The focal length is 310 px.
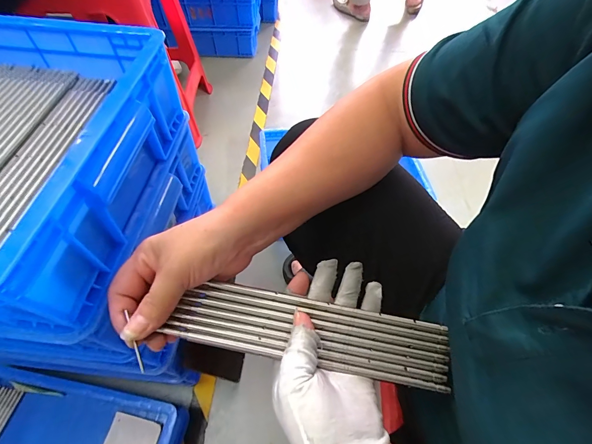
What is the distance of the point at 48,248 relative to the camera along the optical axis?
21.9 centimetres

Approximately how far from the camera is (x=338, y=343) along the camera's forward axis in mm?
268

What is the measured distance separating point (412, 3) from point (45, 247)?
68.19 inches

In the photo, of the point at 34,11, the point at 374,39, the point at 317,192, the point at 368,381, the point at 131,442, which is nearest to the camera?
the point at 368,381

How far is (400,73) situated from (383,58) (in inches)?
51.57

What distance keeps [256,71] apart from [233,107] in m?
0.214

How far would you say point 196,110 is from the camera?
1.086 metres

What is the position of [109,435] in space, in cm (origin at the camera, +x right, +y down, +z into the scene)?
(-32.5, 37.2, 53.7)

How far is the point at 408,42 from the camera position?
5.128 feet

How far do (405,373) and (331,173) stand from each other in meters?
0.187

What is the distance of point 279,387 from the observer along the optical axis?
0.755 feet

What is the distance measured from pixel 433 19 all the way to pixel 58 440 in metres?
2.106

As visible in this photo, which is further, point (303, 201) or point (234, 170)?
point (234, 170)

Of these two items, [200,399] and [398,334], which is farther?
[200,399]

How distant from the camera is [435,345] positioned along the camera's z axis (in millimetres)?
275

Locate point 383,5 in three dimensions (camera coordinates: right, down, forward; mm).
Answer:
(395, -981, 1394)

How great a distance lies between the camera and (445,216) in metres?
0.393

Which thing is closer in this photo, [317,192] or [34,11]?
[317,192]

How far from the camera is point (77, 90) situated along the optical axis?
35.5cm

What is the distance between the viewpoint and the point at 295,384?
22.0 cm

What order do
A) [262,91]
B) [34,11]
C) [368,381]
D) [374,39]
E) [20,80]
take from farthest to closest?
[374,39]
[262,91]
[34,11]
[20,80]
[368,381]

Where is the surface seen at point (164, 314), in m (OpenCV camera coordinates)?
(-0.102, 0.072, 0.239)

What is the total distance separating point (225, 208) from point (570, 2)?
0.834 ft
